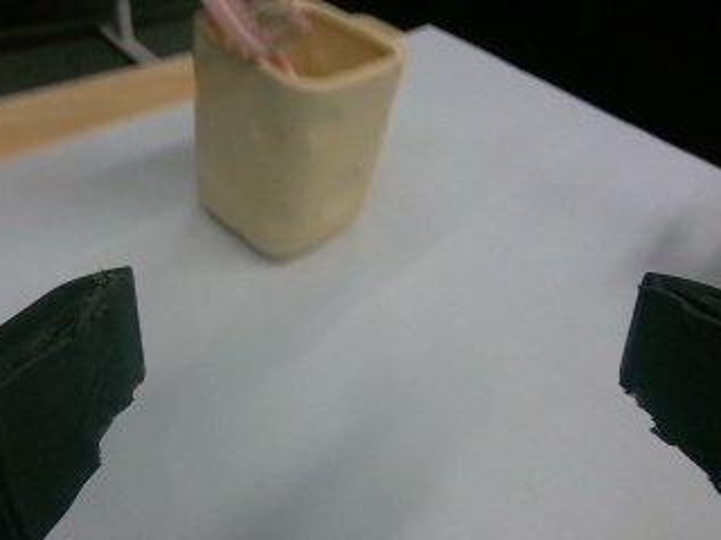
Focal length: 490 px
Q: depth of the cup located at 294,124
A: Around 21.0 cm
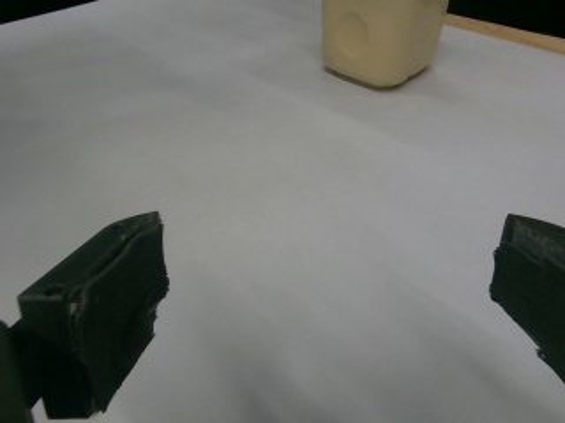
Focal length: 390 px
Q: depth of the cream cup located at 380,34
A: Around 28.1 cm
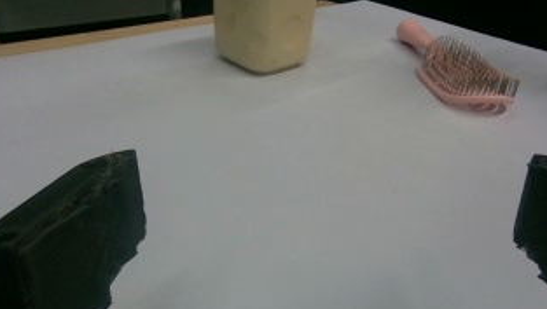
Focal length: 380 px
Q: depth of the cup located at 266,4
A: Around 33.7 cm
